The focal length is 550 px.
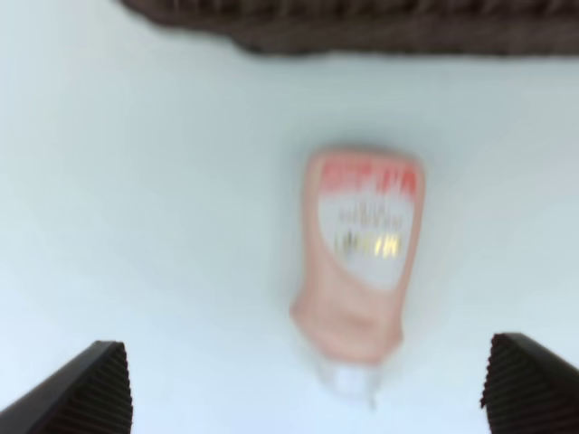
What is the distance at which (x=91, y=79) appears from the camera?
0.850ft

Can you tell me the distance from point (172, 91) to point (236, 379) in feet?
0.46

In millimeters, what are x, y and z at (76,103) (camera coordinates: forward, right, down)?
(259, -102, -55)

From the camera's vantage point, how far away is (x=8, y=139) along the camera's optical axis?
10.12 inches

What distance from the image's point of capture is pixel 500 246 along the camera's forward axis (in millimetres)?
266

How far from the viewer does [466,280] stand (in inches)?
10.44

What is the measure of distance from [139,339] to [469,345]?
15.7 centimetres

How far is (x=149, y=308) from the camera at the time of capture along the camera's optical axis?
0.852 feet

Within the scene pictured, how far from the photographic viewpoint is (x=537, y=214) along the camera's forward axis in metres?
0.27

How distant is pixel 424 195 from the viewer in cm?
26.5

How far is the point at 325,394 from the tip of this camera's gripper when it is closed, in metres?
0.15

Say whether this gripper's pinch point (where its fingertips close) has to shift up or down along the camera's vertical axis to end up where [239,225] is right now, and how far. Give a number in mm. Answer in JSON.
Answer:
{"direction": "up", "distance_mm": 28}

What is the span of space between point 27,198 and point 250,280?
11.0 cm

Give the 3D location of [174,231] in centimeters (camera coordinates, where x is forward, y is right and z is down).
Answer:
(26.0, -5.7, 0.5)

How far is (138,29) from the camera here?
260mm

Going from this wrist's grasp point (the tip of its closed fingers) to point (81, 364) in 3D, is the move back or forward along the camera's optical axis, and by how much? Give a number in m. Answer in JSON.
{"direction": "back", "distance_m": 0.018}

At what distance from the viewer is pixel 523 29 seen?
6.59 inches

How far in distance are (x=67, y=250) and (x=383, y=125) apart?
0.16m

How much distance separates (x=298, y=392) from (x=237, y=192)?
10.0cm

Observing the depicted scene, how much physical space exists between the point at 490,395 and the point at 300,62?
18.6 cm

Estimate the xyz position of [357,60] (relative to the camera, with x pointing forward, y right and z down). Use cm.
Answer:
(26.4, 3.0, -7.7)

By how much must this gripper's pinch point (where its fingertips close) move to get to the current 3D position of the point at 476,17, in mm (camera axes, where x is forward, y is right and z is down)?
(43, 51, -91)
